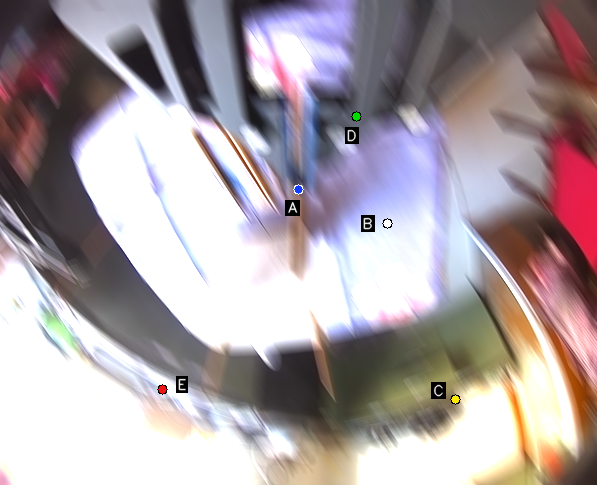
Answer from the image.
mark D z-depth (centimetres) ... 6.7
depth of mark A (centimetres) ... 12.1
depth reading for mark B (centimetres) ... 34.0
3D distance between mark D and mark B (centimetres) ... 29.8
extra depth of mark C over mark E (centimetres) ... 20.8
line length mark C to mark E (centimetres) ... 179.5
